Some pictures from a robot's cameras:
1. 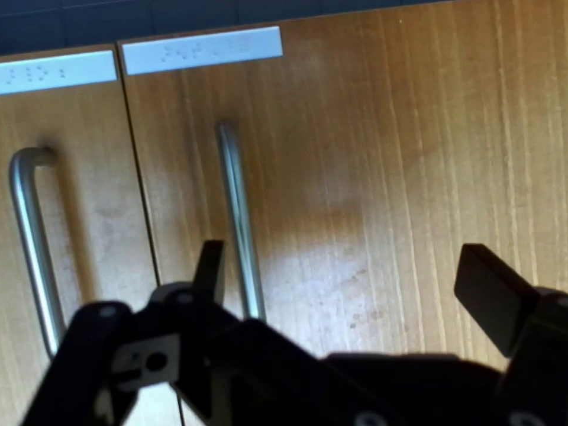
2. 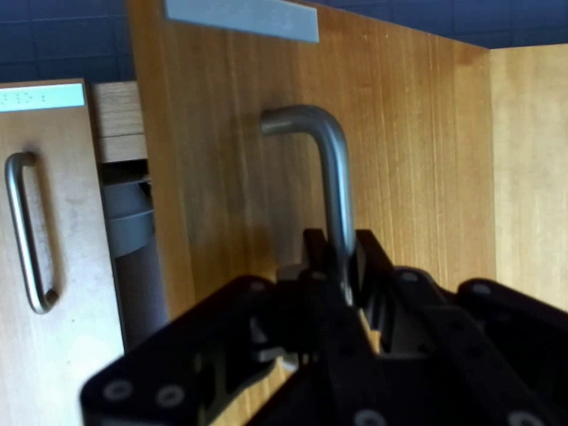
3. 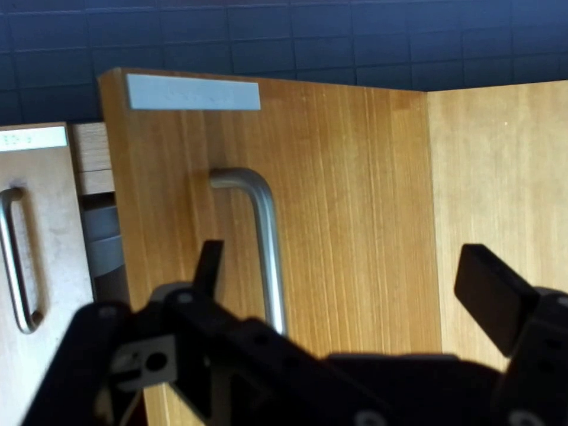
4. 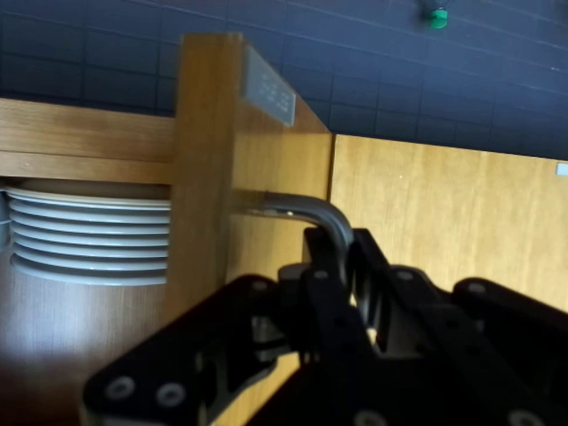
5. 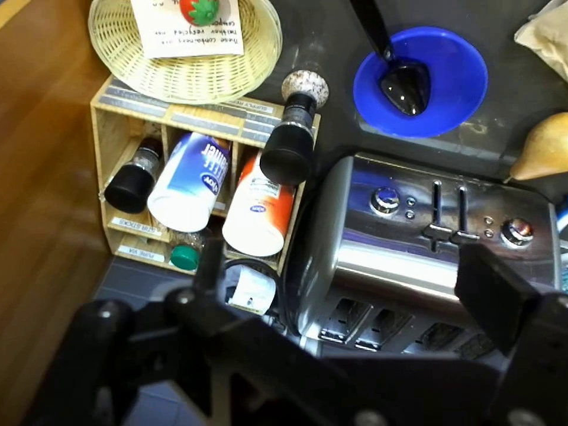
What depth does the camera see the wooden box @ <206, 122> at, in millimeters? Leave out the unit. 557
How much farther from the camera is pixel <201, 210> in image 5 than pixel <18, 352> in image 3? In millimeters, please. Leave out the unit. 199
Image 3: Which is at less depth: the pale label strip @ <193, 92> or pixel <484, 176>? pale label strip @ <193, 92>
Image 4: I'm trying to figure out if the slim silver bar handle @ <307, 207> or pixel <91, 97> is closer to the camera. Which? slim silver bar handle @ <307, 207>
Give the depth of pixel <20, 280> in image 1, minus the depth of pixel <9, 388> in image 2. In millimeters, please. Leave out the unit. -80
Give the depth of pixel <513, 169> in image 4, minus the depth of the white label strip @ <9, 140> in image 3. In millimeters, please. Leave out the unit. 202
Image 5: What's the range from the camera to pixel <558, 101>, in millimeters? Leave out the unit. 515
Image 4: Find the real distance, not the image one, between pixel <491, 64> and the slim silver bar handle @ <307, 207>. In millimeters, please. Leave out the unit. 850
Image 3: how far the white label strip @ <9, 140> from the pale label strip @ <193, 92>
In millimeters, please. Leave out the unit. 198
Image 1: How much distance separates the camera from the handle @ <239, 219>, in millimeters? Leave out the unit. 183
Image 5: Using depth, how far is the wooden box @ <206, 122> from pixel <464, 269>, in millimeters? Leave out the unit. 450
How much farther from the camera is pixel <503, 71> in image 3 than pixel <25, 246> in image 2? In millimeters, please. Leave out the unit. 501
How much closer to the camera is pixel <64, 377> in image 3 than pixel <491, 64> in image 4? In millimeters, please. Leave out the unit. 784
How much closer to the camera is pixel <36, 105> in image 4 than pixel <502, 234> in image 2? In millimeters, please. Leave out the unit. 49
